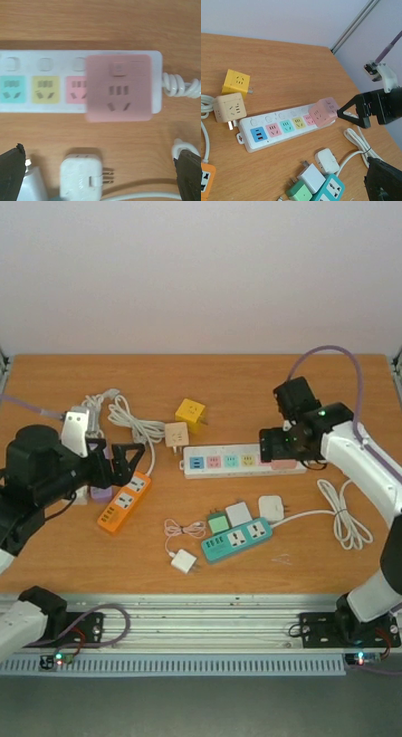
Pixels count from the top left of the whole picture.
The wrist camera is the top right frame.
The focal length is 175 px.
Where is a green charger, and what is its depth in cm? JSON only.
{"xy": [299, 194], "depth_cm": 37.0}
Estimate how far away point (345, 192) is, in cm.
45.3
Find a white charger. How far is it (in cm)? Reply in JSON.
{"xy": [312, 178], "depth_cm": 40.3}
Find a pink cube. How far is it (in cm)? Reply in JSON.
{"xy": [323, 111], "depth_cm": 47.1}
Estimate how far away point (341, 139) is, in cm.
55.8
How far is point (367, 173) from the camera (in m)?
0.09
